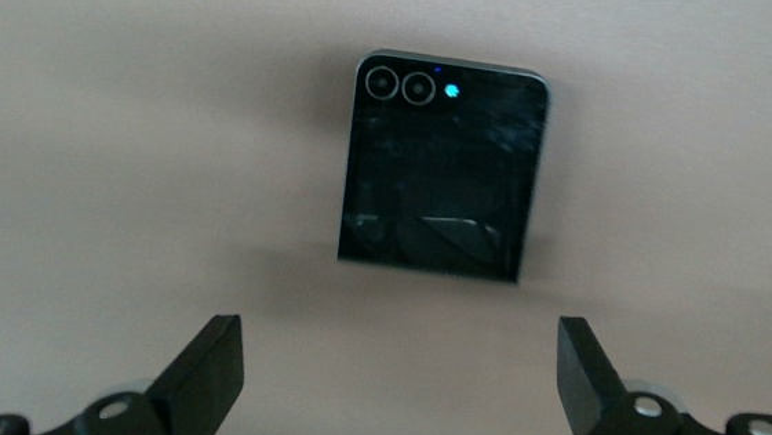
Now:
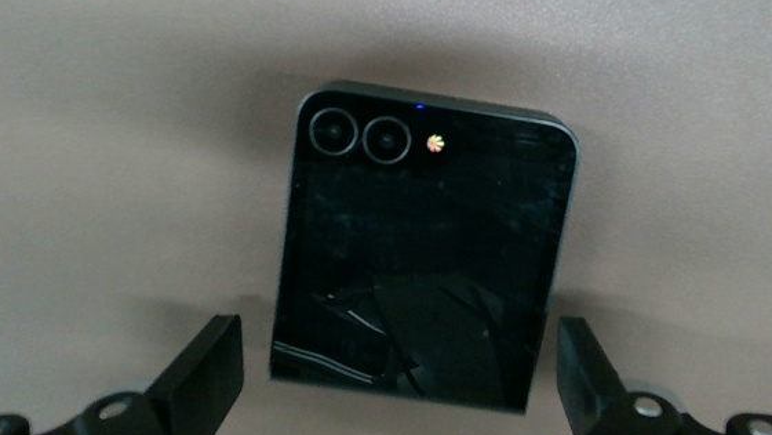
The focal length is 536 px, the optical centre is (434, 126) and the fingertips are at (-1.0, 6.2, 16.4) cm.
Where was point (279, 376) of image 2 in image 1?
[343, 256]
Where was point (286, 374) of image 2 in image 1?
[348, 255]
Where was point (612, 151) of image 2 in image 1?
[577, 103]
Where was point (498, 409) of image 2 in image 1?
[497, 281]
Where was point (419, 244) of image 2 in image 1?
[441, 161]
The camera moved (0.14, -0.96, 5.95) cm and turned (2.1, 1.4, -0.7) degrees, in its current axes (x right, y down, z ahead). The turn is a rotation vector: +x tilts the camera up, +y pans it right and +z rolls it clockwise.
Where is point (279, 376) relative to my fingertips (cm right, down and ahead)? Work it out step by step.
Same point in image 1: (343, 256)
Lens distortion: small
Without the rotation = (343, 256) rotated by (-2.1, -1.4, 0.7) degrees = (327, 276)
Parallax in y = 276 - 376 = -100 px
Pixels from centre = 276 - 126 = 150 px
Depth = (focal length * move down - pixels from centre * move ahead) / parallax = (536 * (-0.96) - 150 * 5.95) / (-100) = (-514.56 - 892.5) / (-100) = -1407.06 / (-100) = 14.1 cm
Right of the camera = (x - centre x) * depth / focal length = (279 - 434) * 14.1 / 536 = -4.1 cm
Down from the camera = (y - centre y) * depth / focal length = (376 - 126) * 14.1 / 536 = 6.6 cm
From the fingertips = (right, down, depth) - fingertips = (-4.1, 6.6, 14.1) - (-1.0, 6.2, 16.4) = (-3.1, 0.4, -2.3) cm
Between the fingers? maybe
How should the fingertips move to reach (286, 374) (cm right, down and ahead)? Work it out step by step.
Same point in image 1: (348, 255)
Lens distortion: small
Without the rotation = (348, 255) rotated by (-2.1, -1.4, 0.7) degrees = (332, 275)
Parallax in y = 275 - 374 = -99 px
Pixels from centre = 275 - 126 = 149 px
Depth = (focal length * move down - pixels from centre * move ahead) / parallax = (536 * (-0.96) - 149 * 5.95) / (-99) = (-514.56 - 886.55) / (-99) = -1401.11 / (-99) = 14.2 cm
Right of the camera = (x - centre x) * depth / focal length = (286 - 434) * 14.2 / 536 = -3.9 cm
Down from the camera = (y - centre y) * depth / focal length = (374 - 126) * 14.2 / 536 = 6.6 cm
From the fingertips = (right, down, depth) - fingertips = (-3.9, 6.6, 14.2) - (-1.0, 6.2, 16.4) = (-2.9, 0.4, -2.2) cm
Between the fingers? maybe
